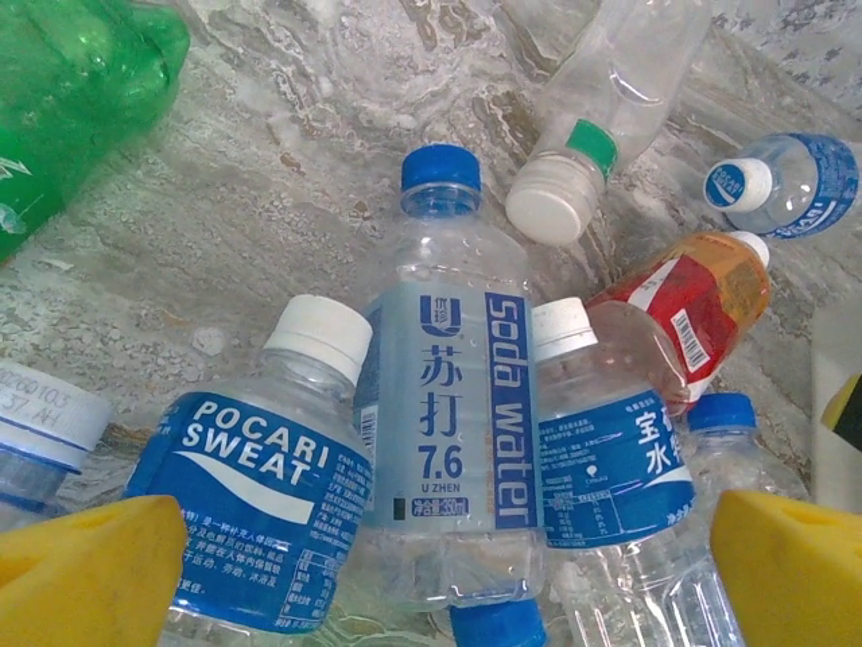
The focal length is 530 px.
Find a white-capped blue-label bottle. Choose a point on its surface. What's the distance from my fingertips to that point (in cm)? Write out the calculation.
Where the fingertips would meet: at (445, 523), depth ≈ 9.3 cm
White-capped blue-label bottle: at (261, 458), depth ≈ 12.6 cm
Forward = object depth - fingertip depth = 12.6 - 9.3 = 3.3 cm
Right of the fingertips ≈ -4.3 cm
Down from the fingertips ≈ -0.3 cm
Straight-line distance = √(forward² + right² + down²) = √(3.3² + (-4.3)² + (-0.3)²) = 5.4 cm
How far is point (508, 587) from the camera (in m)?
0.15
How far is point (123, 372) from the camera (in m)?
0.17
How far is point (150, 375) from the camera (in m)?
0.17
